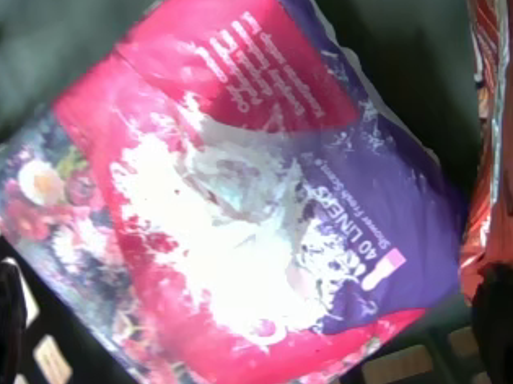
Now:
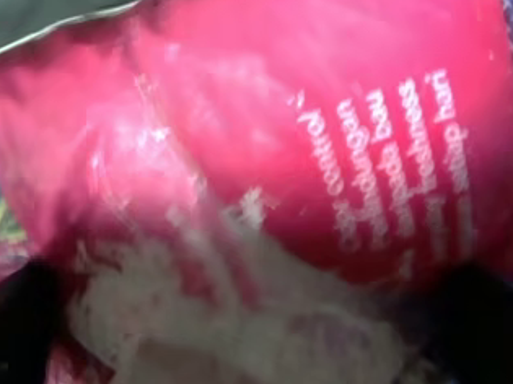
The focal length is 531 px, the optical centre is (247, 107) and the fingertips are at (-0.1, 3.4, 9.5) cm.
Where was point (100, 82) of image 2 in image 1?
[109, 71]
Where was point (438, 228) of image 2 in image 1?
[284, 87]
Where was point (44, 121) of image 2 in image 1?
[88, 99]
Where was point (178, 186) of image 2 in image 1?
[154, 104]
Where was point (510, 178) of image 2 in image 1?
[302, 49]
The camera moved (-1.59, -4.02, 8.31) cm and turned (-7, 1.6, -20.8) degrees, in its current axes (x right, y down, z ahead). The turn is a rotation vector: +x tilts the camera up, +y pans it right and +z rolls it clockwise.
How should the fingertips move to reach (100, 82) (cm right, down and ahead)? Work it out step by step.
In image 1: (109, 71)
Lens distortion: small
With the camera's turn undone = (109, 71) rotated by (7, -1.6, 20.8) degrees = (125, -45)
Shift in y = -45 - 82 = -127 px
Pixels from centre = -45 - 107 = -152 px
Depth = (focal length · move down - pixels from centre · move ahead) / shift = (531 · (-4.02) - (-152) · 8.31) / (-127) = (-2134.62 - (-1263.12)) / (-127) = -871.5 / (-127) = 6.9 cm
Right of the camera = (x - centre x) · depth / focal length = (100 - 247) · 6.9 / 531 = -1.9 cm
Down from the camera = (y - centre y) · depth / focal length = (82 - 107) · 6.9 / 531 = -0.3 cm
From the fingertips = (right, down, depth) - fingertips = (-1.9, -0.3, 6.9) - (-0.1, 3.4, 9.5) = (-1.8, -3.7, -2.6) cm
Between the fingers? no
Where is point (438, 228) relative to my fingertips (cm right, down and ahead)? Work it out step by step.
In image 1: (284, 87)
Lens distortion: small
With the camera's turn undone = (284, 87) rotated by (7, -1.6, 20.8) degrees = (286, 35)
Shift in y = 35 - 228 = -193 px
Pixels from centre = 35 - 107 = -72 px
Depth = (focal length · move down - pixels from centre · move ahead) / shift = (531 · (-4.02) - (-72) · 8.31) / (-193) = (-2134.62 - (-598.32)) / (-193) = -1536.3 / (-193) = 8.0 cm
Right of the camera = (x - centre x) · depth / focal length = (438 - 247) · 8.0 / 531 = 2.9 cm
Down from the camera = (y - centre y) · depth / focal length = (228 - 107) · 8.0 / 531 = 1.8 cm
From the fingertips = (right, down, depth) - fingertips = (2.9, 1.8, 8.0) - (-0.1, 3.4, 9.5) = (3.0, -1.6, -1.5) cm
Between the fingers? no
